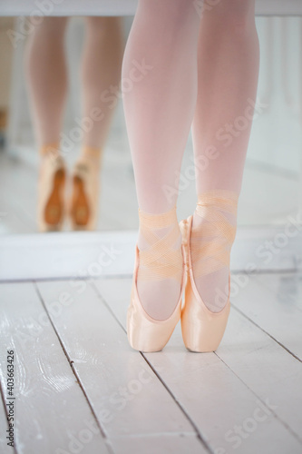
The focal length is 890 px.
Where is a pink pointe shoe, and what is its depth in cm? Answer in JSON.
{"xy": [151, 271], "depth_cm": 125.0}
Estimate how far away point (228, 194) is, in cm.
128.6
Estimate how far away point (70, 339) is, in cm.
130.8
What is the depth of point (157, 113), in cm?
120.2
